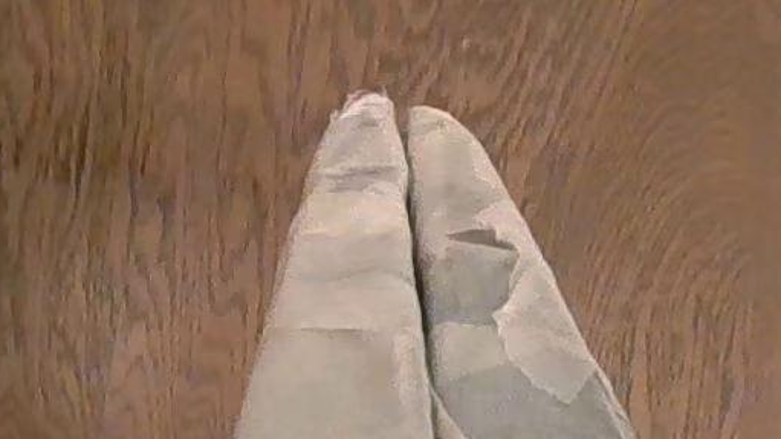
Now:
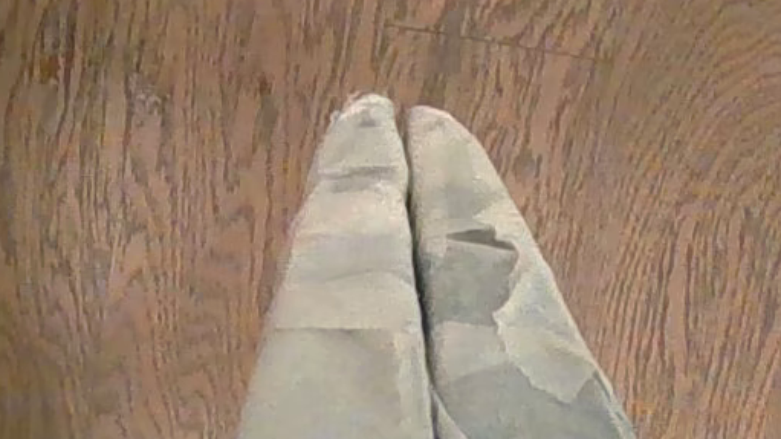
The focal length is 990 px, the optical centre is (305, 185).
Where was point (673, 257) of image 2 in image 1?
[633, 341]
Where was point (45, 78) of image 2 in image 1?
[58, 180]
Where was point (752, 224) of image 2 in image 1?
[704, 309]
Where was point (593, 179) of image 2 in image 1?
[556, 269]
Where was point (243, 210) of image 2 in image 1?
[236, 299]
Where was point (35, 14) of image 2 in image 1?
[51, 123]
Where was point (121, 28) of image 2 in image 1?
[128, 134]
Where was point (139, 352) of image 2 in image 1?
[139, 434]
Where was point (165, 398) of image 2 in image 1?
out of view
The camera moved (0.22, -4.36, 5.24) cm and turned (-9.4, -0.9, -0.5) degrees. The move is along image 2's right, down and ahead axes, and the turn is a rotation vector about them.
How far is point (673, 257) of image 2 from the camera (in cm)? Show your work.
Same point in image 1: (633, 341)
Lens distortion: small
With the camera's turn undone = (633, 341) rotated by (9.4, 0.9, 0.5) degrees = (646, 181)
Disparity in y = 181 - 257 = -76 px
Pixels from centre = 181 - 185 = -4 px
Depth = (focal length * move down - pixels from centre * move ahead) / disparity = (990 * (-4.36) - (-4) * 5.24) / (-76) = (-4316.4 - (-20.96)) / (-76) = -4295.44 / (-76) = 56.5 cm
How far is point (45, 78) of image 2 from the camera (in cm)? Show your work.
Same point in image 1: (58, 180)
Lens distortion: small
With the camera's turn undone = (58, 180) rotated by (9.4, 0.9, 0.5) degrees = (72, 14)
Disparity in y = 14 - 78 = -64 px
Pixels from centre = 14 - 185 = -171 px
Depth = (focal length * move down - pixels from centre * move ahead) / disparity = (990 * (-4.36) - (-171) * 5.24) / (-64) = (-4316.4 - (-896.04)) / (-64) = -3420.36 / (-64) = 53.4 cm
